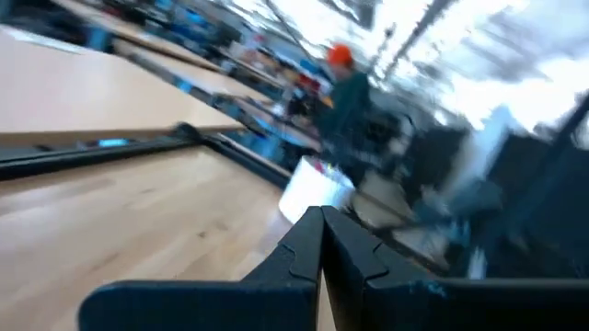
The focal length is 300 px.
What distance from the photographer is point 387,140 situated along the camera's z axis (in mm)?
603

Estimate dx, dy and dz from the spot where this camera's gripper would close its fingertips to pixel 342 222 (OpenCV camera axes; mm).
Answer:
(4, -3, -21)

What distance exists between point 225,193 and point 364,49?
4771 millimetres

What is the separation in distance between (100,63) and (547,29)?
4569 millimetres

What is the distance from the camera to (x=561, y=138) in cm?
61.9

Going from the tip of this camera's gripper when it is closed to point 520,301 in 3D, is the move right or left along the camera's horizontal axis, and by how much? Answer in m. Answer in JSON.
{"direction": "right", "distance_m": 0.017}

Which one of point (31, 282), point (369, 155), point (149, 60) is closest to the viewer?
point (31, 282)

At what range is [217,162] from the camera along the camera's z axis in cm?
71.4

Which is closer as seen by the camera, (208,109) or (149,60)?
(208,109)

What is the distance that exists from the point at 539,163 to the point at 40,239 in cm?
85.6

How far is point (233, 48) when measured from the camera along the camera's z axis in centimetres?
458.1

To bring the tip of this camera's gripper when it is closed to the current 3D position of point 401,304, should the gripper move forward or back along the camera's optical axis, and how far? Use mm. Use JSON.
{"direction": "back", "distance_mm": 65}

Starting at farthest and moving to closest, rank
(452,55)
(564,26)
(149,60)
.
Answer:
(452,55) → (564,26) → (149,60)

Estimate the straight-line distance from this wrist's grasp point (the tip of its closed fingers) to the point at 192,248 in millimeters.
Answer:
323

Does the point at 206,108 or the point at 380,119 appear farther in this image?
the point at 206,108

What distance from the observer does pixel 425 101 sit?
455.9 cm

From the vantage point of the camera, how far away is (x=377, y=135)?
60.2 cm

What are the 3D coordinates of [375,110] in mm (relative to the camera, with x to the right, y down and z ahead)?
(167, -120, 626)

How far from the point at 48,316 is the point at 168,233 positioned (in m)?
0.163

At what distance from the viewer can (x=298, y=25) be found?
4911 mm

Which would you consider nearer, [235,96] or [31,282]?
[31,282]

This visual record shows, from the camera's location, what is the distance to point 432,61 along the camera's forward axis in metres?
4.308

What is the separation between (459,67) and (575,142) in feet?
13.741

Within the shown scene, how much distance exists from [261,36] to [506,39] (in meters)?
3.504

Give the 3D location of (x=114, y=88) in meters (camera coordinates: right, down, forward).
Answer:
(-0.565, -0.246, 0.919)

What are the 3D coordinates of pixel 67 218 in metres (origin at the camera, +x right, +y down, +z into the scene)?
(-0.257, 0.057, 0.331)

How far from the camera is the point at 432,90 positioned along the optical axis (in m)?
4.485
